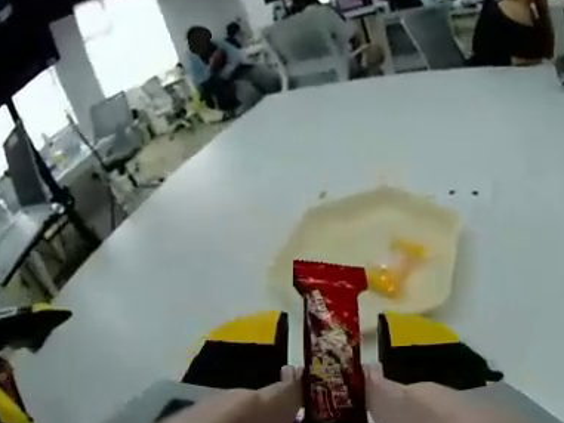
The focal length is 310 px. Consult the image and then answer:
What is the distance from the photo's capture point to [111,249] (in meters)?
0.62

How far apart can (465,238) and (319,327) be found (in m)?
0.27

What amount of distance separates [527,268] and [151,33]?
591.0 cm

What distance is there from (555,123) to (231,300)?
23.79 inches

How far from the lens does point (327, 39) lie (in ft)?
5.15

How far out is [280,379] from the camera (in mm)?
78

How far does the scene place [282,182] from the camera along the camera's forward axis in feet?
1.88

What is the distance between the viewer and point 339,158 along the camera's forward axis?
560 millimetres

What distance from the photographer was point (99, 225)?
7.660ft

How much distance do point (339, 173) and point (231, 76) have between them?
2.29 meters

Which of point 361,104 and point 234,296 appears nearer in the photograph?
point 234,296

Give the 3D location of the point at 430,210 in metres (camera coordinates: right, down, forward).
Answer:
(0.172, 0.002, 0.338)

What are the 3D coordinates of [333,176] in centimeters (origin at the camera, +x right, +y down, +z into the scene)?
(8.7, -5.8, 52.2)

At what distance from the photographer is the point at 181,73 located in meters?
4.04

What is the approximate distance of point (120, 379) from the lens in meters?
0.33

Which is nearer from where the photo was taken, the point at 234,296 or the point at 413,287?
the point at 413,287

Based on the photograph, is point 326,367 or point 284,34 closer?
point 326,367
